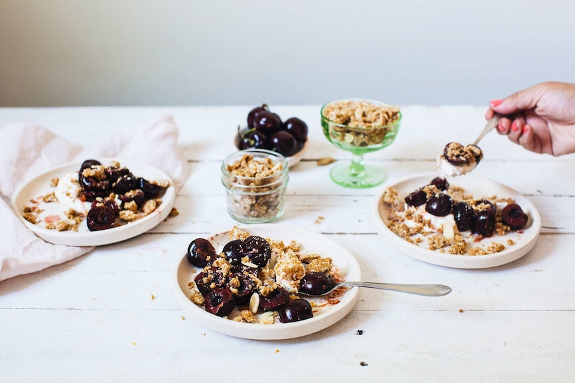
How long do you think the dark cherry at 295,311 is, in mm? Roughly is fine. Roughly 30 mm at its longest.
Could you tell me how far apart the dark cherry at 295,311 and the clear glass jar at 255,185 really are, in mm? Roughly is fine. Estimated: 202 mm.
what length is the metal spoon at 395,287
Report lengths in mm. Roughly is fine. That's around 144 mm.
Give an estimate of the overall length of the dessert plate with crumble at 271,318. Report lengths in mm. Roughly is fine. Estimated 175 mm.
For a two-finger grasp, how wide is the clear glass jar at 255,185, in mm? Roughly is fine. Around 71 mm across.
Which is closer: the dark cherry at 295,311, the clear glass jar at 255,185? It looks like the dark cherry is nearer.
